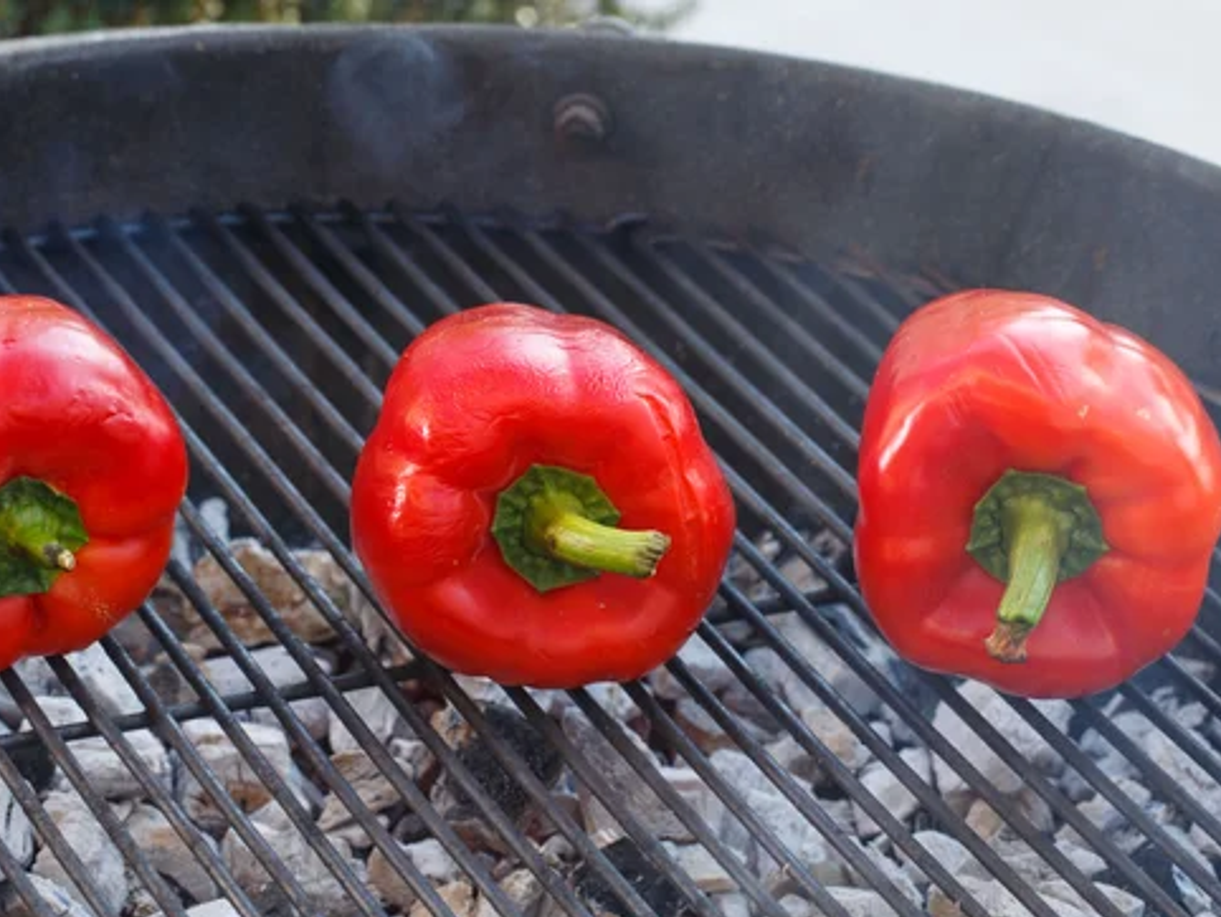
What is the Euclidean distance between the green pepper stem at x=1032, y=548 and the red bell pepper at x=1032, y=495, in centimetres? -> 1.7 cm
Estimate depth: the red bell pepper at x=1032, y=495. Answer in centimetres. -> 64.5 cm
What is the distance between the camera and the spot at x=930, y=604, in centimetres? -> 66.1 cm
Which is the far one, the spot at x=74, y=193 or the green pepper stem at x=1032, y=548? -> the spot at x=74, y=193
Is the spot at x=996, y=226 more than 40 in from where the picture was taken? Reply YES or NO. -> NO
